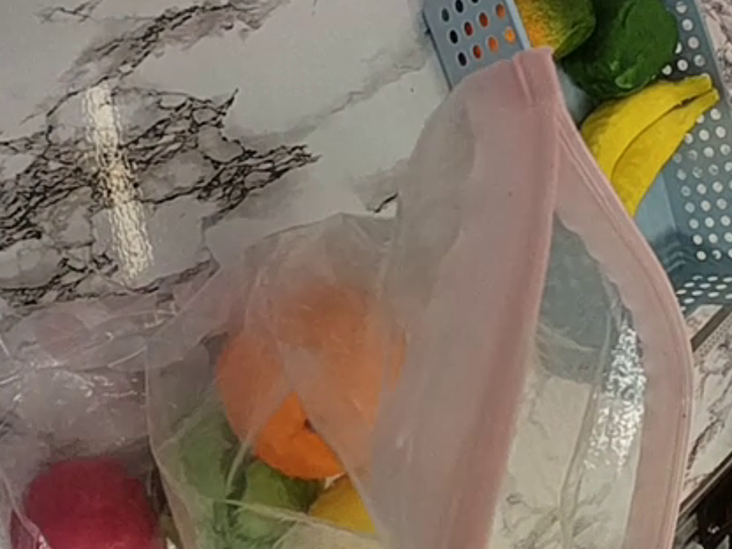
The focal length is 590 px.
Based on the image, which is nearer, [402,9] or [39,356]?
[39,356]

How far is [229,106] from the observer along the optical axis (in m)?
0.302

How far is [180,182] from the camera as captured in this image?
0.952 ft

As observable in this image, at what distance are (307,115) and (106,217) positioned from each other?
0.399 feet

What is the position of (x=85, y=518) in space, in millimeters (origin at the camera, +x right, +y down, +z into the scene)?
(-117, 97, 211)

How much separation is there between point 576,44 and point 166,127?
0.262 meters

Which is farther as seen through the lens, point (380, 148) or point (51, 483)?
point (380, 148)

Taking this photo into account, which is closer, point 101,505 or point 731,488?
point 101,505

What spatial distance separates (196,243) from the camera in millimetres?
294

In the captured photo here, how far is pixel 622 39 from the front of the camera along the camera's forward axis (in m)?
0.359

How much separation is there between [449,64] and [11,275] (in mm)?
275

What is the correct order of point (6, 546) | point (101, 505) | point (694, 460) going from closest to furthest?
1. point (101, 505)
2. point (6, 546)
3. point (694, 460)

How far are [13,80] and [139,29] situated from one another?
7.0 centimetres

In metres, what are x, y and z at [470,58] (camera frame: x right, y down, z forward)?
(0.060, -0.128, 0.333)

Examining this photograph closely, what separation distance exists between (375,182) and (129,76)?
0.150 m

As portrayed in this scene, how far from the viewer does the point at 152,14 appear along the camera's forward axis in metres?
0.281

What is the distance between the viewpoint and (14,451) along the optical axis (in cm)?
24.9

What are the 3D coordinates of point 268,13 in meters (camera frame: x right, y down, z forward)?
(-0.058, -0.145, 0.310)

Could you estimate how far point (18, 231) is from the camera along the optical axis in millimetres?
253

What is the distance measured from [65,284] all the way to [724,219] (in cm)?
47.3

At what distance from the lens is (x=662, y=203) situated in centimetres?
46.1

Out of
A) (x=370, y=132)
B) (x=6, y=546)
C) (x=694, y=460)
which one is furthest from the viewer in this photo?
(x=694, y=460)

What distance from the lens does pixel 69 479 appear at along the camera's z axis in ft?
0.736
